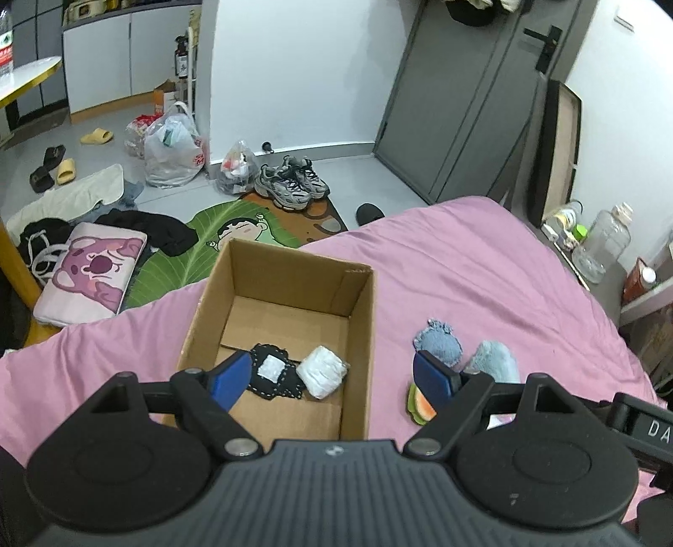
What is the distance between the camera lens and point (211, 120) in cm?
101.5

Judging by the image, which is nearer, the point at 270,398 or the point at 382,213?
the point at 270,398

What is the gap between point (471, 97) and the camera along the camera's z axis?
102.4 cm

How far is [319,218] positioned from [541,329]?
0.906 meters

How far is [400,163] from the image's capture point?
4.909 ft

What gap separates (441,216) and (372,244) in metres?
0.179

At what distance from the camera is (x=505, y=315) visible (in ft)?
1.370

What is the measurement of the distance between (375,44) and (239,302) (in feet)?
4.346

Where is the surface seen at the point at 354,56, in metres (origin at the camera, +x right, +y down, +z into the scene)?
(0.091, -0.964, 1.094)

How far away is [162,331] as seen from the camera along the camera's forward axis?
30.5 cm

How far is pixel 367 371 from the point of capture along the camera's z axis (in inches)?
9.60

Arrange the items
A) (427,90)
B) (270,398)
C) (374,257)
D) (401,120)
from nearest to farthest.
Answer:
(270,398) < (374,257) < (427,90) < (401,120)

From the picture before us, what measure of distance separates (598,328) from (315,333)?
55.1 centimetres

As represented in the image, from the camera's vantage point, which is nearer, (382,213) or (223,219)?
(223,219)

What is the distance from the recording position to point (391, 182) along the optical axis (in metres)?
1.471

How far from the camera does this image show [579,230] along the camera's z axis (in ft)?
2.263

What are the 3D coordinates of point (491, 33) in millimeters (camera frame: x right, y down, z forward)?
(611, -955, 806)

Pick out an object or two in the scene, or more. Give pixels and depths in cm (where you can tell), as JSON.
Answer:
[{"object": "leaf mat", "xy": [202, 248], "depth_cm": 95.8}, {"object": "white square", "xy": [271, 373], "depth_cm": 29.5}, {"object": "open cardboard box", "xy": [358, 320]}, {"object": "pink pillow", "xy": [93, 274], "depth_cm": 68.8}, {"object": "fluffy grey-blue toy", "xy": [496, 362], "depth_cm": 28.7}]
